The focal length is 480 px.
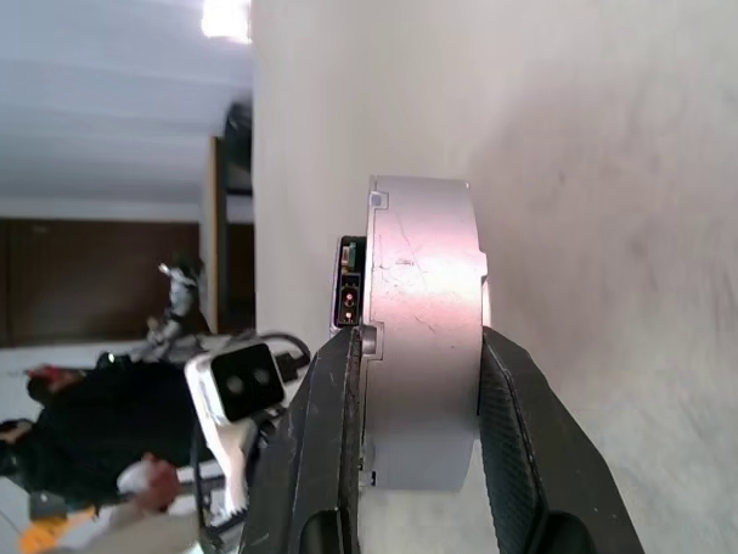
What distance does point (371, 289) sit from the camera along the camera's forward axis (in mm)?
93

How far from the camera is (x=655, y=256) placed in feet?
0.415

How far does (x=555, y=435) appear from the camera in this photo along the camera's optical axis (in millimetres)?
71

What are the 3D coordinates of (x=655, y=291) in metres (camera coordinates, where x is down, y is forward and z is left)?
(0.004, 0.127, -0.076)

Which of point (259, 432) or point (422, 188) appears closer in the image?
point (422, 188)

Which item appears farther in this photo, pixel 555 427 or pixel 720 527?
pixel 720 527

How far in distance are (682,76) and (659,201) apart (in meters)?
0.031

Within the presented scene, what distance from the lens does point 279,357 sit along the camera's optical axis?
294mm

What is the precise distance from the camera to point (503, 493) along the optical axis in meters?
0.075

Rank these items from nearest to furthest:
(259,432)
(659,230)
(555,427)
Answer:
(555,427)
(659,230)
(259,432)

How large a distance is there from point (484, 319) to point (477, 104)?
139 mm

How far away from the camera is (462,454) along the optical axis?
9.5 centimetres

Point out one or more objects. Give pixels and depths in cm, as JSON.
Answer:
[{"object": "motor housing", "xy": [426, 323], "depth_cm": 9.1}]

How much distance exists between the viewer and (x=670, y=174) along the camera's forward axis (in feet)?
0.400

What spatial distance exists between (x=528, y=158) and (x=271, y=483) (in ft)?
0.485

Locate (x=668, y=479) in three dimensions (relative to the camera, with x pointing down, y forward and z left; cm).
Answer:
(5.3, 12.5, -7.8)

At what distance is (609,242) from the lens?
140mm

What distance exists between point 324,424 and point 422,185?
61 millimetres
